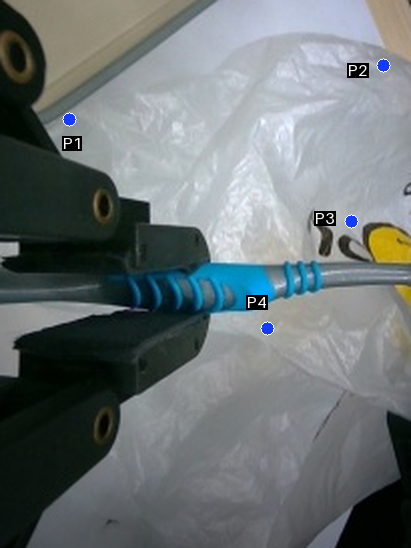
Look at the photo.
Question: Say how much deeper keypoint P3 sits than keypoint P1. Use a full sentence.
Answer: Compared with keypoint P1, keypoint P3 is farther from the lens by 0.053 m.

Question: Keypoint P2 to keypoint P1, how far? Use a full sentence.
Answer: The Euclidean distance from keypoint P2 to keypoint P1 measures 0.205 m.

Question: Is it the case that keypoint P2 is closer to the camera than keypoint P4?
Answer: No

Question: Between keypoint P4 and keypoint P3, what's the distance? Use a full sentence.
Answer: Keypoint P4 and keypoint P3 are 0.154 m apart.

